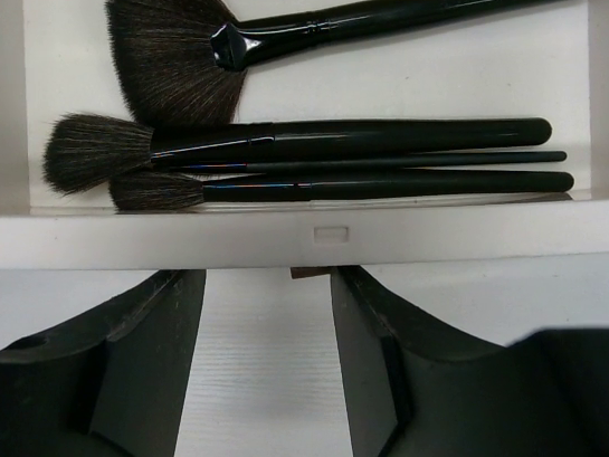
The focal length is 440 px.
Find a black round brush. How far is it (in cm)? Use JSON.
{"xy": [140, 190], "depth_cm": 16.4}
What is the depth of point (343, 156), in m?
0.173
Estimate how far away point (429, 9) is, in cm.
16.9
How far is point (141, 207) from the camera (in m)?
0.165
